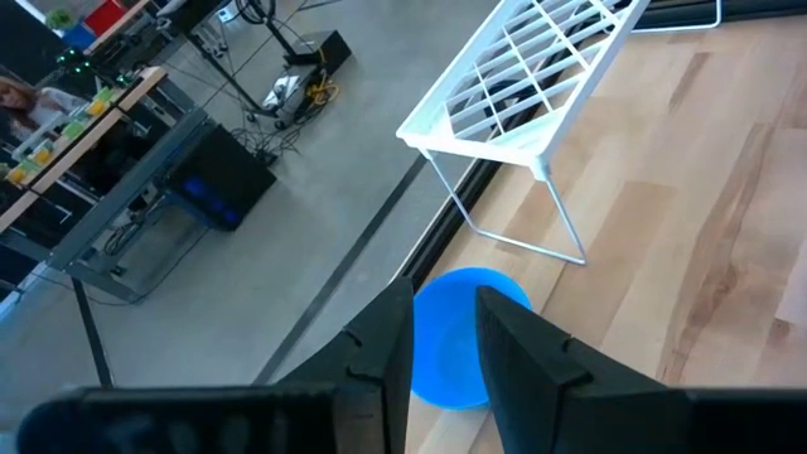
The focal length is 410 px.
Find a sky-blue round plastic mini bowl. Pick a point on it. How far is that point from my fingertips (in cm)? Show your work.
Where the fingertips would meet: pixel (444, 302), depth ≈ 11.0 cm
Sky-blue round plastic mini bowl: pixel (447, 372), depth ≈ 36.2 cm
Ahead = object depth - fingertip depth = 36.2 - 11.0 = 25.2 cm
Right of the fingertips ≈ 2.5 cm
Down from the fingertips ≈ 10.7 cm
Total distance = sqrt(ahead^2 + right^2 + down^2) = sqrt(25.2^2 + 2.5^2 + 10.7^2) = 27.5 cm
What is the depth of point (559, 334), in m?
0.076
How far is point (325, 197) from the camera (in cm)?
221.9
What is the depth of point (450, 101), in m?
0.343
